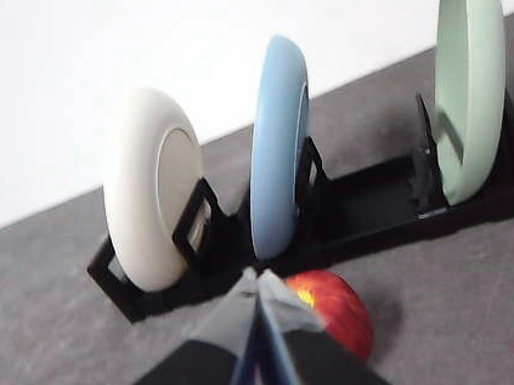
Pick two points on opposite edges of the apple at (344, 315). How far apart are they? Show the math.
True size ≈ 6.4 cm
Endpoints: (307, 272), (372, 347)
Size in pixels = sqrt((372 - 307)^2 + (347 - 272)^2) = 99 px
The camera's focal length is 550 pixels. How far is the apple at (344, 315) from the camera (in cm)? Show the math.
Distance from the camera = focal length * true size / size in pixels = 550 * 6.4 / 99 = 35.6 cm
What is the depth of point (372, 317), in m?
0.405
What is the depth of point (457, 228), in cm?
43.3
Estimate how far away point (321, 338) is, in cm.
9.8
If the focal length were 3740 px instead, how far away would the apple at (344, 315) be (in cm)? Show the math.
Distance from the camera = focal length * true size / size in pixels = 3740 * 6.4 / 99 = 241.8 cm
